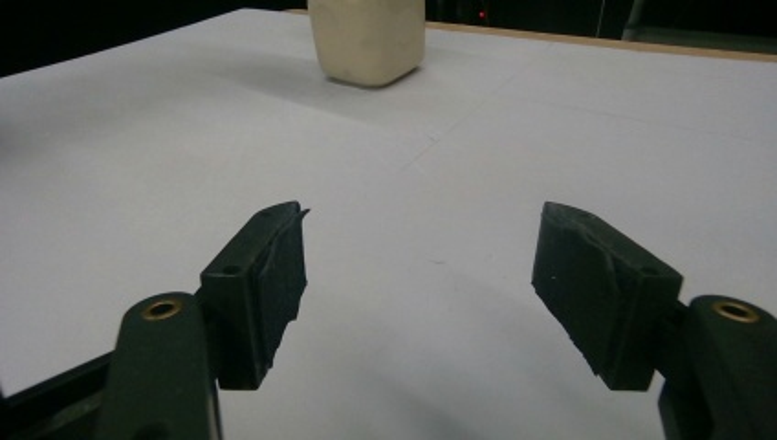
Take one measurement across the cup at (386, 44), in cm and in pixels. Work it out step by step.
Actual size ≈ 9.5 cm
Edges: (316, 44), (424, 44)
Size in the image = 424 - 316 = 108 px
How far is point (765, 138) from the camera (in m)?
0.237
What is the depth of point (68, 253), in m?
0.206
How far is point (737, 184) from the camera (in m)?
0.206
